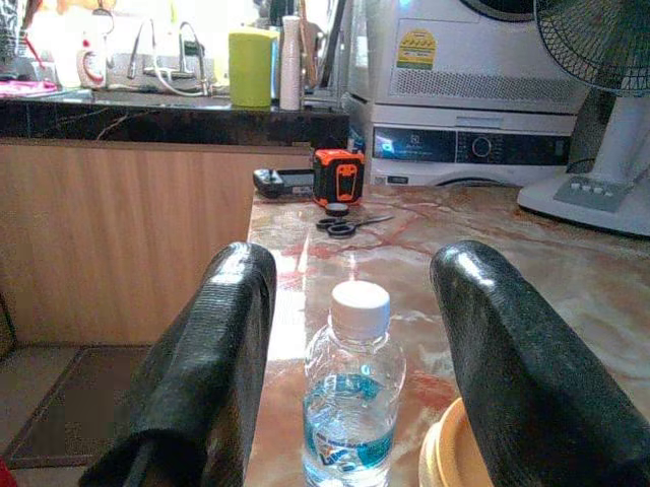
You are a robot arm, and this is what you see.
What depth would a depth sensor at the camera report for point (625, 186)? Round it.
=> approx. 31 inches
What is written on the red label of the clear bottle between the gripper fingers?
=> The label on that bottle is blue, not red.
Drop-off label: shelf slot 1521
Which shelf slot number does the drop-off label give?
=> Slot 1521
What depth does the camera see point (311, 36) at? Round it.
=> approx. 40 inches
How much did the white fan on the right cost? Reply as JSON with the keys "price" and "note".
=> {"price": null, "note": "The photo can't show what the fan cost."}
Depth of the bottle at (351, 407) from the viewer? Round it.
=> approx. 8 inches
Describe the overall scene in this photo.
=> Two black gripper fingers reach over a glossy marbled surface, with a small clear bottle between them. Farther back on the surface are a pair of scissors, an orange and black object and a white fan. Behind it are a counter with a sink tap and two stacked white appliances.
